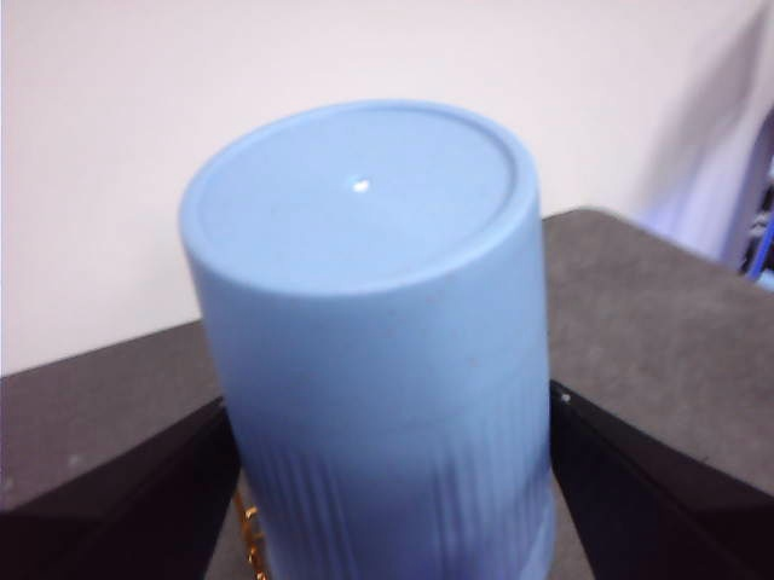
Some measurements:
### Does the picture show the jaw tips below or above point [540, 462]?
The jaw tips appear above point [540, 462] in the picture.

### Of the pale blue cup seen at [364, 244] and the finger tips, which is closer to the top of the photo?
The pale blue cup seen at [364, 244] is closer to the top edge than the finger tips.

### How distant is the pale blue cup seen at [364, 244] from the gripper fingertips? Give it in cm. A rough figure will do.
About 6 centimeters straight-line.

